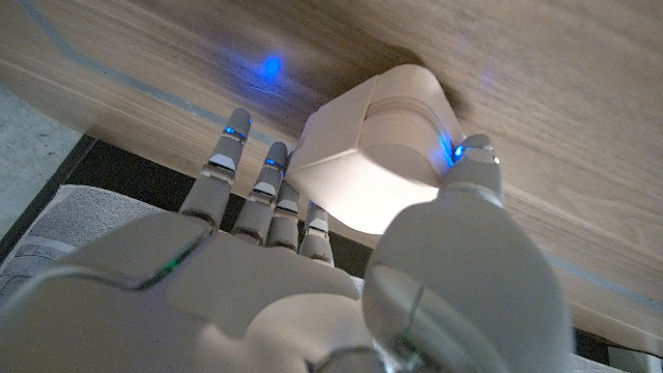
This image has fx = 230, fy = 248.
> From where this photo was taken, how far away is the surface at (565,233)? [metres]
0.22 metres
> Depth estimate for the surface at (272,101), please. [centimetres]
19 centimetres
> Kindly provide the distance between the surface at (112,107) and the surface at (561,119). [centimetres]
44 centimetres
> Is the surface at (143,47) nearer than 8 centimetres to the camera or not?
nope
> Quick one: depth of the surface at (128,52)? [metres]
0.19 metres
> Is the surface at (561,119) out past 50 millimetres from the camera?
yep
